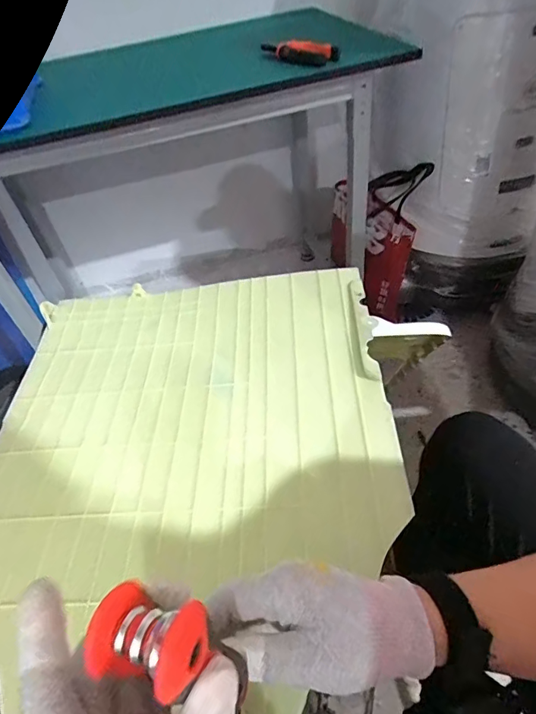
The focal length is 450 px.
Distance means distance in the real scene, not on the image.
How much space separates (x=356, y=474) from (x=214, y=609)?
0.552ft

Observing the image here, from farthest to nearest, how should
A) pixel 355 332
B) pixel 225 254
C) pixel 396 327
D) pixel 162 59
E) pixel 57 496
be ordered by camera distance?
1. pixel 225 254
2. pixel 162 59
3. pixel 396 327
4. pixel 355 332
5. pixel 57 496

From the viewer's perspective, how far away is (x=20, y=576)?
0.36 m

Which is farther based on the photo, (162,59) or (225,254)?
(225,254)

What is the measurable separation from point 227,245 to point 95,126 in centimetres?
66.2

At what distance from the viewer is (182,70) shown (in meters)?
1.10

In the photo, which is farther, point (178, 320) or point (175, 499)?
point (178, 320)

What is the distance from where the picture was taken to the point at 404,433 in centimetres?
113.7

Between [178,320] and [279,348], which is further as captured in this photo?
[178,320]

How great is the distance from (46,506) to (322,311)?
34.6 centimetres

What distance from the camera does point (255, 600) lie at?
26.6 cm

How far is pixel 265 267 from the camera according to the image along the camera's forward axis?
72.86 inches

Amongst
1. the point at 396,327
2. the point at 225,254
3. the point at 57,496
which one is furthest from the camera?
the point at 225,254

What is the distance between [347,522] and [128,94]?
1.26 meters

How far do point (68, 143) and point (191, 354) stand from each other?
1.18 meters

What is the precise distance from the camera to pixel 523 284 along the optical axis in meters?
1.02

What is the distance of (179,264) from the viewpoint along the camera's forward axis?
1.68m

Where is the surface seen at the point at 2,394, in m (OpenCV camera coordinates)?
(-0.322, 0.046, 0.544)

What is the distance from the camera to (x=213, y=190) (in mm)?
1677

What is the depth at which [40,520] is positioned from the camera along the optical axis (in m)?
0.40

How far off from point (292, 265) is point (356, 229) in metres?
0.61

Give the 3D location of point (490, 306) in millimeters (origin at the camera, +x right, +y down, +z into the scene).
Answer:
(647, -148, 1306)

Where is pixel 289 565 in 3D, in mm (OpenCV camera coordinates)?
(13, 127, 274)
